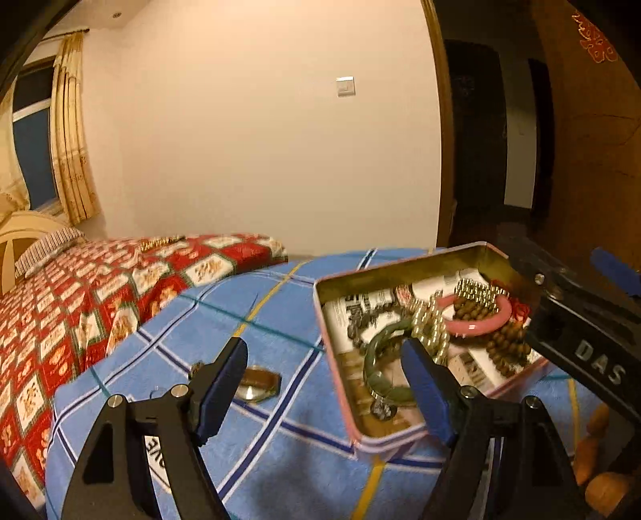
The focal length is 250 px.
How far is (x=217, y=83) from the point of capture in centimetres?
102.1

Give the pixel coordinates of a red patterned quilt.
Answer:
[99,296]

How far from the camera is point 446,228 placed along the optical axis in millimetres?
1170

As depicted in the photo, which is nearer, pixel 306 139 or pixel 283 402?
pixel 283 402

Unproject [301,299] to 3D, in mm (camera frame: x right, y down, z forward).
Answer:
(-23, 25, 262)

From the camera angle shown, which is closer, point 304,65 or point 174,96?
point 304,65

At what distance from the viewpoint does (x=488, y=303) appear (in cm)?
18.5

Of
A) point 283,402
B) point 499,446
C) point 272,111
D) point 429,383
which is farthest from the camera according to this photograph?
point 272,111

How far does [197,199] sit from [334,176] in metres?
0.98

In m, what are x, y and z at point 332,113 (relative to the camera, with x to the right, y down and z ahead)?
(0.042, -0.796, 1.017)

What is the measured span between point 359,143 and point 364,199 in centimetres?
29.5

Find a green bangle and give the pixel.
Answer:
[377,349]

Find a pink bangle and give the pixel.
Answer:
(476,324)

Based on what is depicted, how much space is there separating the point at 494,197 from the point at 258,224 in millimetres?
2568

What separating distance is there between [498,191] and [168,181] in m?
3.26

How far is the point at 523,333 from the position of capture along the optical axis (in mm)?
144

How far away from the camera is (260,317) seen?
243 mm

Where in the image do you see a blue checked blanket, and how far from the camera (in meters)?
(265, 320), 0.239 meters

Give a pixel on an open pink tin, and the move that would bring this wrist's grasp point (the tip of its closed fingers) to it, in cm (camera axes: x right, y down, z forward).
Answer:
[340,385], offset (1.0, 2.6, -0.3)

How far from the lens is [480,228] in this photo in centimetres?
201.0

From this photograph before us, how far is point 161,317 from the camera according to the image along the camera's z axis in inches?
9.72

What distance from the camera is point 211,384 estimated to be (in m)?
0.08
